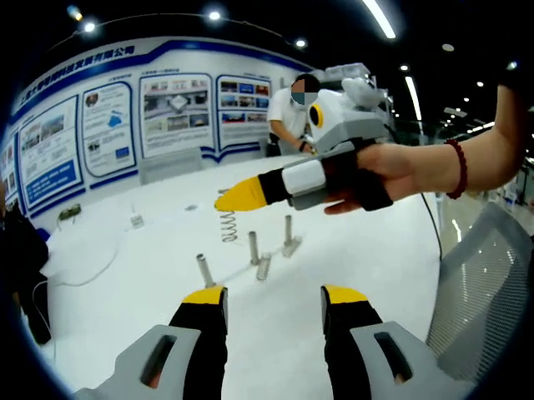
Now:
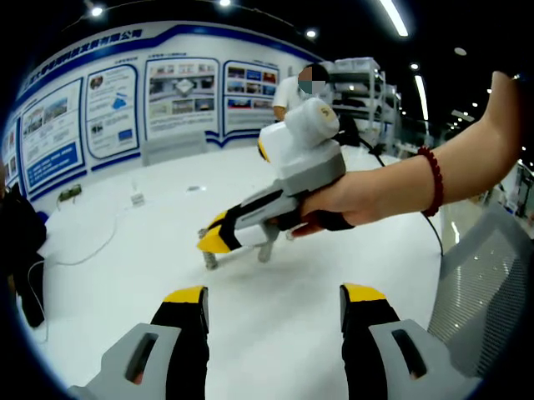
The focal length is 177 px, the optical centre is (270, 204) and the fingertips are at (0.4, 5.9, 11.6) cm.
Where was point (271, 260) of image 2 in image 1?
[269, 277]
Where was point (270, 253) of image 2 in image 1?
[267, 271]
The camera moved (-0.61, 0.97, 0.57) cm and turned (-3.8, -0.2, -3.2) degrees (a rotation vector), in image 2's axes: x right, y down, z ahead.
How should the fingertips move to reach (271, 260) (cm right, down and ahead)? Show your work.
In image 1: (269, 277)
Lens distortion: small
Without the rotation = (269, 277) rotated by (3.8, 0.2, 3.2) degrees = (266, 263)
Disparity in x = 266 - 271 = -5 px, too small to triangulate
Depth ≈ 24.6 cm
Right of the camera ≈ 0.1 cm
Down from the camera ≈ 8.1 cm
From the fingertips = (right, down, depth) - fingertips = (0.1, 8.1, 24.6) - (0.4, 5.9, 11.6) = (-0.3, 2.2, 13.0) cm
Would closing now pinch that exact spot? no
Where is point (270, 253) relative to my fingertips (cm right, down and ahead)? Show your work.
In image 1: (267, 271)
Lens distortion: small
Without the rotation = (267, 271) rotated by (3.8, 0.2, 3.2) degrees = (264, 258)
Disparity in x = 264 - 270 = -6 px, too small to triangulate
Depth ≈ 25.7 cm
Right of the camera ≈ -0.1 cm
Down from the camera ≈ 7.3 cm
From the fingertips = (right, down, depth) - fingertips = (-0.1, 7.3, 25.7) - (0.4, 5.9, 11.6) = (-0.5, 1.4, 14.1) cm
Would closing now pinch that exact spot? no
